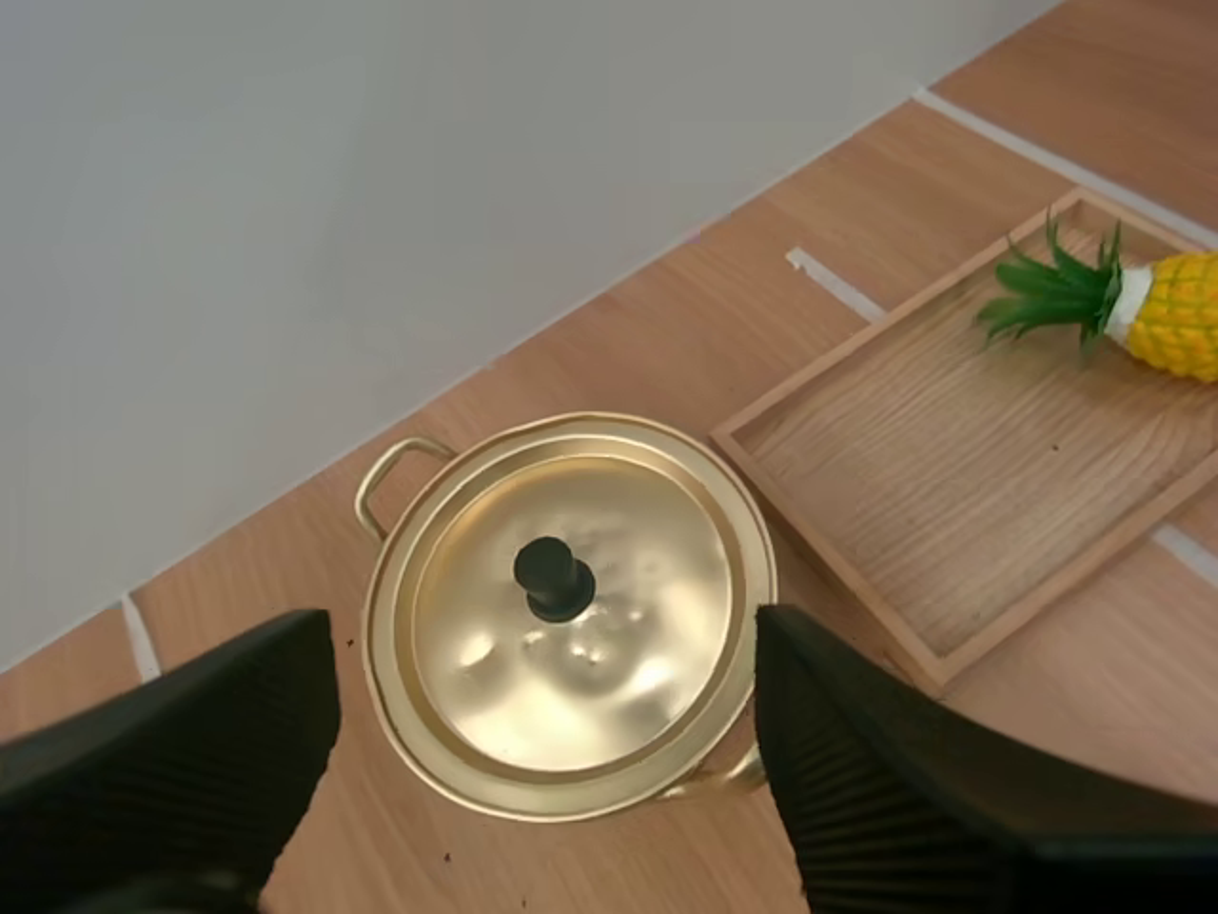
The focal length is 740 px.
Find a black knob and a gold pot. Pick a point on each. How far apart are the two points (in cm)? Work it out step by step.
Black knob: pixel (554, 577), depth ≈ 27.2 cm
Gold pot: pixel (573, 614), depth ≈ 28.4 cm
Offset in the image plane ≈ 1.7 cm
Depth offset = 28.4 − 27.2 = 1.2 cm
Straight-line distance = √(offset in the image plane² + depth offset²) = √(1.7² + 1.2²) = 2.1 cm
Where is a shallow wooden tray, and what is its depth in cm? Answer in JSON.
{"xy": [914, 478], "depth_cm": 36.0}
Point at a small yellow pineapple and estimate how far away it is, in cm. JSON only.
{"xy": [1142, 307], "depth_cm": 33.0}
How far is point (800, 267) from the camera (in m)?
0.460
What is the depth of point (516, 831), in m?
0.322
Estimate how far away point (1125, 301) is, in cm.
33.3
